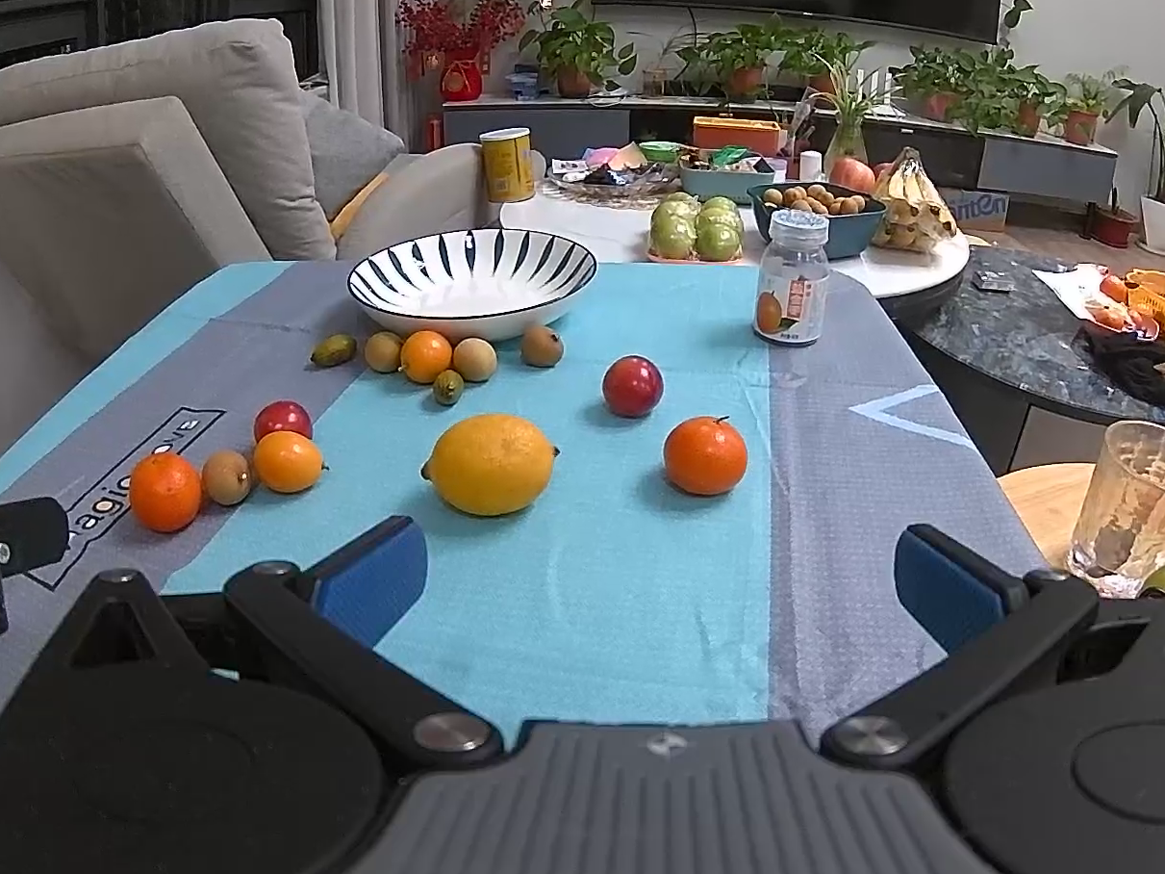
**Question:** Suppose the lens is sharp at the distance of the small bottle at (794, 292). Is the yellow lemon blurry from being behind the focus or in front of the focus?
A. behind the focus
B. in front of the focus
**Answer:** B

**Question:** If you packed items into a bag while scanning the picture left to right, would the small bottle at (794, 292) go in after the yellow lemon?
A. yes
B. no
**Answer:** A

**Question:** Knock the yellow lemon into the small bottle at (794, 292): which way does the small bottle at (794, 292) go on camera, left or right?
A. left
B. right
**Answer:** B

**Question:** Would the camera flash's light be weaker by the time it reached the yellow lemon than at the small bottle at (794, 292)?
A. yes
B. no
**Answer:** B

